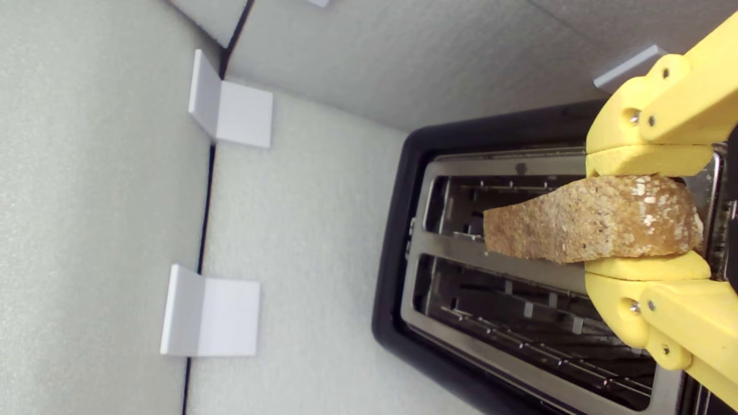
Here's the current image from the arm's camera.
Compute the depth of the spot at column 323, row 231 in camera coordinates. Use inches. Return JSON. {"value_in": 19.1}
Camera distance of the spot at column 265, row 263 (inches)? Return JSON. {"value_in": 17.4}
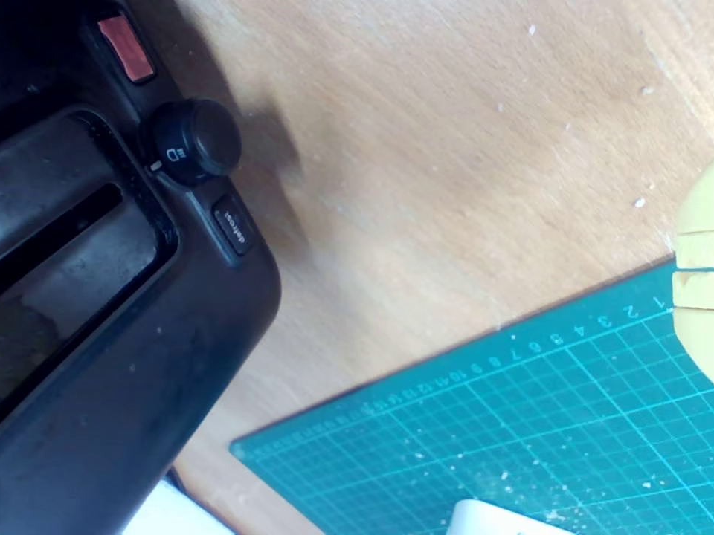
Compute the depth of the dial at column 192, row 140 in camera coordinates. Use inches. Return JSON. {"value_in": 9.2}
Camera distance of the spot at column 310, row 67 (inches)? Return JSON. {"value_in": 10.6}
